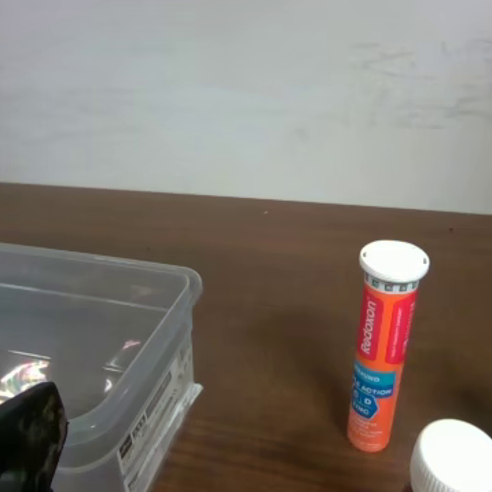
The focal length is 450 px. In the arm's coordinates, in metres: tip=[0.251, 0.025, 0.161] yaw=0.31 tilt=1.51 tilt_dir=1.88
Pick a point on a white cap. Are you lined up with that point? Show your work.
White cap: at (455, 456)
Spot straight below the gripper: below the picture
Offset right in the picture ≈ 0.060 m
Offset up in the picture ≈ 0.032 m
Picture right, in the arm's axes = (cos(yaw), sin(yaw)) = (cos(0.31), sin(0.31)) = (0.952, 0.305)
Picture up, in the arm's axes = (-sin(yaw), cos(yaw)) = (-0.305, 0.952)
Move = offset right × picture right + offset up × picture up = 0.060 × (0.952, 0.305) + 0.032 × (-0.305, 0.952) = (0.047, 0.049) m
New position = tip + move = (0.251, 0.025) + (0.047, 0.049) = (0.298, 0.074) m
Distance to move = √(0.047² + 0.049²) = 0.068 m
Lined up (within 0.02 m)? 0.068 ≥ 0.02, so no
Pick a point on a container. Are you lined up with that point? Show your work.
Container: at (395, 263)
Spot straight below the gripper: below the picture
Offset right in the picture ≈ 0.056 m
Offset up in the picture ≈ 0.122 m
Picture right, in the arm's axes = (cos(yaw), sin(yaw)) = (cos(0.31), sin(0.31)) = (0.952, 0.305)
Picture up, in the arm's axes = (-sin(yaw), cos(yaw)) = (-0.305, 0.952)
Move = offset right × picture right + offset up × picture up = 0.056 × (0.952, 0.305) + 0.122 × (-0.305, 0.952) = (0.016, 0.133) m
New position = tip + move = (0.251, 0.025) + (0.016, 0.133) = (0.267, 0.158) m
Distance to move = √(0.016² + 0.133²) = 0.134 m
Lined up (within 0.02 m)? 0.134 ≥ 0.02, so no
